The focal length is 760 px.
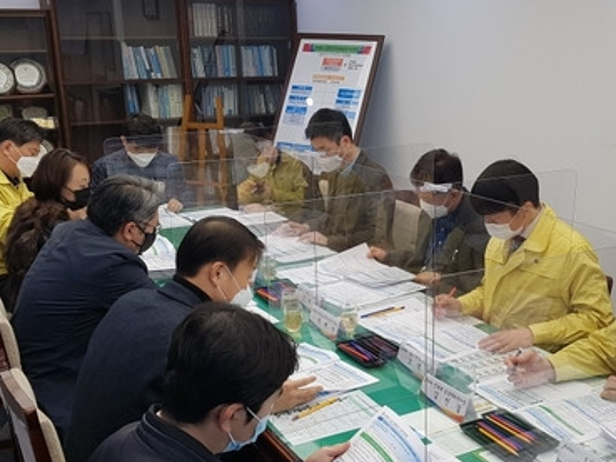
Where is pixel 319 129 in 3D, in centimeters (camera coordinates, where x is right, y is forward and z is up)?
(7, 436, 57)

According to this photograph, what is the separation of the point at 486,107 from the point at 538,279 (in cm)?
281

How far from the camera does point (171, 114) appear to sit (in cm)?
675

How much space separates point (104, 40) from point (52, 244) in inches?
170

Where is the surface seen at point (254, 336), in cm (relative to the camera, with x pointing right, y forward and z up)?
(-8, 124, -17)

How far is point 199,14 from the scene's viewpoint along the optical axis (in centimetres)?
668

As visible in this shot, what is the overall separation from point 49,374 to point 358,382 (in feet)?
3.53

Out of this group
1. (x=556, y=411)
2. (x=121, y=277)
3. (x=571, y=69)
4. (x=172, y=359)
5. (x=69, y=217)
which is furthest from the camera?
(x=571, y=69)

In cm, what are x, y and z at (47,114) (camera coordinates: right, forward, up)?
(-206, 642, 92)

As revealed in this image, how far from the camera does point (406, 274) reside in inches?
116

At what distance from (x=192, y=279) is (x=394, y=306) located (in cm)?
91

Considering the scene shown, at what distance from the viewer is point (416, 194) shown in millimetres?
3504

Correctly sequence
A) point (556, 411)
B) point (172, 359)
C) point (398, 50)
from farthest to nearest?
point (398, 50) > point (556, 411) > point (172, 359)

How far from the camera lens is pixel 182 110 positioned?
6.74m

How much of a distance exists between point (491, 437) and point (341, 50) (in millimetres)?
4916

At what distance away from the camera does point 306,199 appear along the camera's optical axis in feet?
13.8

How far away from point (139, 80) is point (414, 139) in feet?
7.97

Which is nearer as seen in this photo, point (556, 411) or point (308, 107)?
point (556, 411)

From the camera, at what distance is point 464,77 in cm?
506

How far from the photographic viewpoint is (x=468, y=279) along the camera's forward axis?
2.27m

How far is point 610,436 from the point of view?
1586 mm

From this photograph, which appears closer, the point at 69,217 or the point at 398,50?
the point at 69,217
